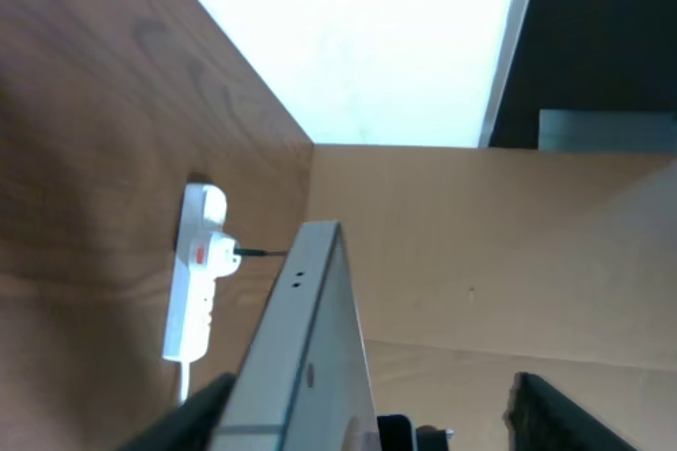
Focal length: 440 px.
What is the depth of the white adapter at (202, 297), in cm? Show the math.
Real size ≈ 20.7 cm
Edges: (194, 360), (216, 187)
Size in the image = √((216 − 194)² + (360 − 187)²) = 174 px
Distance = focal length × real size / size in the image = 440 × 20.7 / 174 = 52.3 cm
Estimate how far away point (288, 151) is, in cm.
84.0
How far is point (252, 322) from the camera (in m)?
0.733
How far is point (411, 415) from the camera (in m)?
0.837
